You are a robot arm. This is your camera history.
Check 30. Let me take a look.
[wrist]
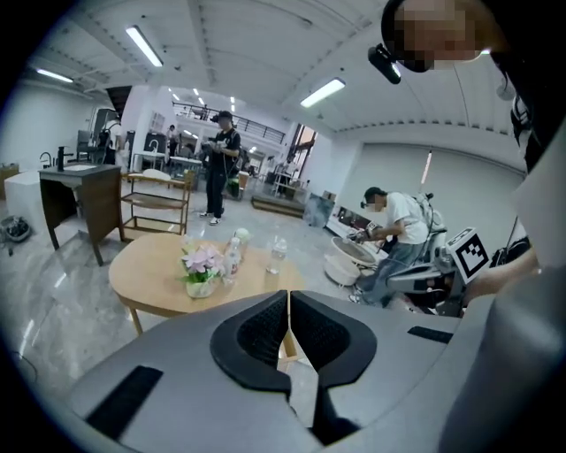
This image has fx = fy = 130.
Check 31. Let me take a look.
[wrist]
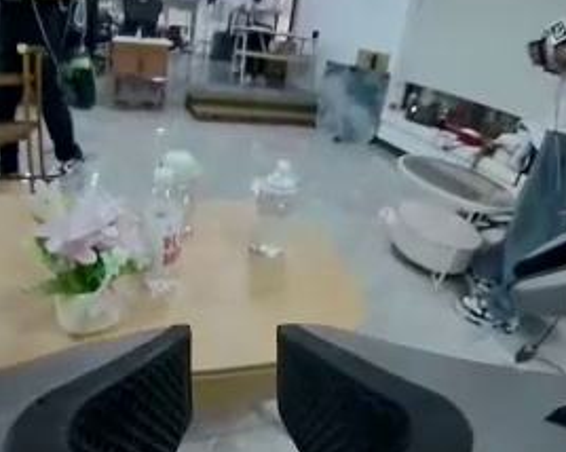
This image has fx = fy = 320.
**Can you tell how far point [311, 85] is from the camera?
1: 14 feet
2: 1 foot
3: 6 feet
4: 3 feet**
1

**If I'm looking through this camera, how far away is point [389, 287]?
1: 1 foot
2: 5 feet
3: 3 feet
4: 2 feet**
2

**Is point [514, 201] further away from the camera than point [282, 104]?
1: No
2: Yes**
1

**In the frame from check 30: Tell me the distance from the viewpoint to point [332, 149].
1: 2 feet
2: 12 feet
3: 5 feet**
2

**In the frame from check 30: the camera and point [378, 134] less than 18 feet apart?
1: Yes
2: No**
1

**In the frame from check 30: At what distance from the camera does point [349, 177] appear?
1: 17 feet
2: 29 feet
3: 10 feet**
3

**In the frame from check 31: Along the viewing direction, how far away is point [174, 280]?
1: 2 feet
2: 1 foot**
1

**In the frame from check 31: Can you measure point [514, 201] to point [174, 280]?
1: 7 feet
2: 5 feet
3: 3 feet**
2

